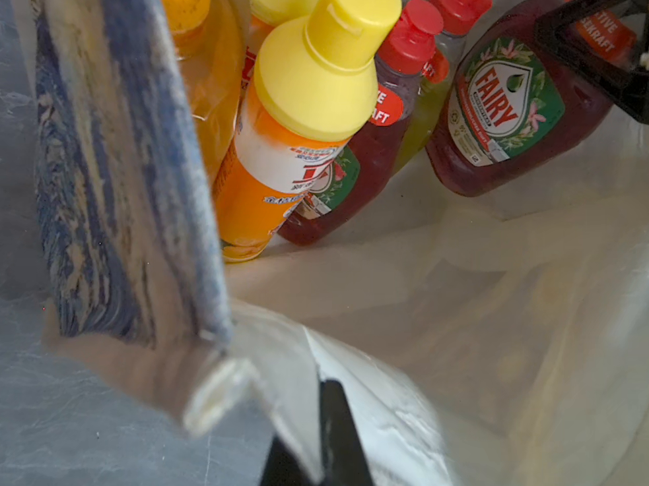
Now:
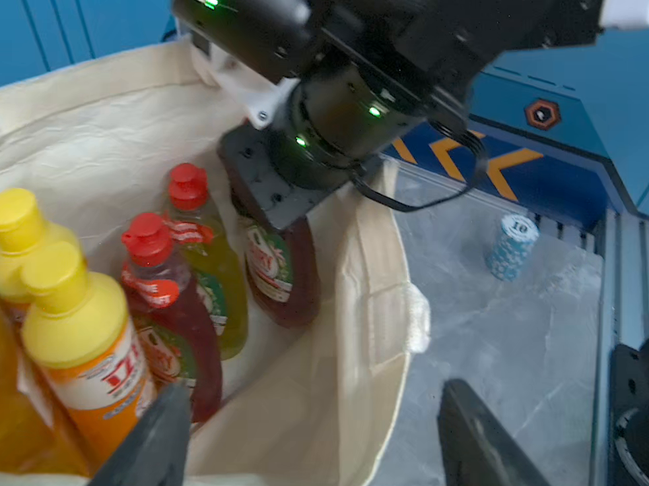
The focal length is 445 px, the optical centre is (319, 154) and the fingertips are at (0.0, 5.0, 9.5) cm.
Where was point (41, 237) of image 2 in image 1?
out of view
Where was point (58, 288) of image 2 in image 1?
[365, 32]
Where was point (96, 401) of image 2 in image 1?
[275, 180]
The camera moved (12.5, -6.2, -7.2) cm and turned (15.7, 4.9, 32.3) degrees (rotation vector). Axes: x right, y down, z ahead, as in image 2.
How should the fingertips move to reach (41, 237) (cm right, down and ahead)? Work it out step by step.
In image 1: out of view, so can't triangulate
Estimated depth ~ 26.8 cm
Right of the camera ~ -16.7 cm
Down from the camera ~ 4.7 cm
Offset = (right, down, depth) - fingertips = (-16.7, 4.7, 26.8) - (0.0, 5.0, 9.5) = (-16.7, -0.3, 17.3) cm
If I closed now, would that point be between the fingertips? no
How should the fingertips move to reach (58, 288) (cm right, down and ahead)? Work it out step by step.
In image 1: (365, 32)
Lens distortion: small
Corrected for the turn = (365, 32) rotated by (-15.7, -4.9, -32.3) degrees = (291, 156)
Shift in x = 291 - 58 = 233 px
Pixels from centre = 291 - 319 = -28 px
Depth = (focal length * move right - pixels from centre * move ahead) / shift = (445 * 12.5 - (-28) * (-7.2)) / 233 = (5562.5 - 201.6) / 233 = 5360.9 / 233 = 23.0 cm
Right of the camera ~ -13.5 cm
Down from the camera ~ 6.5 cm
Offset = (right, down, depth) - fingertips = (-13.5, 6.5, 23.0) - (0.0, 5.0, 9.5) = (-13.5, 1.5, 13.5) cm
If I closed now, would that point be between the fingertips? no
